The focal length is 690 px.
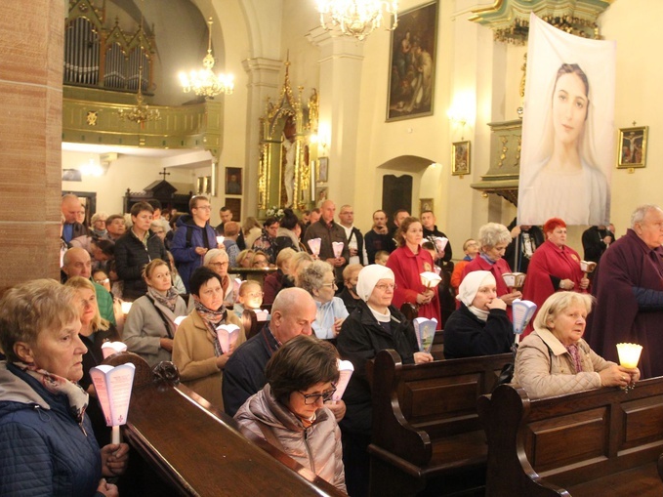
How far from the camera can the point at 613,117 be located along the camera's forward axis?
26.1ft

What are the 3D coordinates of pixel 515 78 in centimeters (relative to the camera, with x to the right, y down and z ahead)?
(269, -249, 1003)

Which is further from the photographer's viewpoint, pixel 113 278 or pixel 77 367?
pixel 113 278

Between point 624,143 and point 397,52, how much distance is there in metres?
4.98

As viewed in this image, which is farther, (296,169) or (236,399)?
(296,169)

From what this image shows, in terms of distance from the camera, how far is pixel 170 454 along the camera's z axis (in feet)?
6.87

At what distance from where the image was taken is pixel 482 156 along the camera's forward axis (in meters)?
10.2

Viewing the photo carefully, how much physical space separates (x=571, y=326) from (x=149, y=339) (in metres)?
2.42

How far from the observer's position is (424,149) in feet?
38.5

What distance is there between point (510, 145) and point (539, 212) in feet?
7.41

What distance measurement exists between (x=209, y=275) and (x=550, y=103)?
4.92m

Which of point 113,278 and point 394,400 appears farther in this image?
point 113,278

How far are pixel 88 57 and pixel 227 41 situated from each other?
13.2 feet

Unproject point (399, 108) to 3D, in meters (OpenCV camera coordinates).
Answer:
(1.23, -2.51, 12.34)

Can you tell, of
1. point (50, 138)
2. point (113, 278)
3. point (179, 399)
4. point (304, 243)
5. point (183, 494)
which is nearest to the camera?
point (183, 494)

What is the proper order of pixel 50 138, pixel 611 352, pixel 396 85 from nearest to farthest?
pixel 50 138 < pixel 611 352 < pixel 396 85

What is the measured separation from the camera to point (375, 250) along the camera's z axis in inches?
358

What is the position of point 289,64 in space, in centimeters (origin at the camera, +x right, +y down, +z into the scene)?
(-95, -417, 1559)

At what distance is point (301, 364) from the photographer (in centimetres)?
224

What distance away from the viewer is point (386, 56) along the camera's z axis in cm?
1267

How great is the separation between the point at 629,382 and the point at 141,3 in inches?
688

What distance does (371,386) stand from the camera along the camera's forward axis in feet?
12.2

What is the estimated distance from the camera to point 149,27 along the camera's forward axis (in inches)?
720
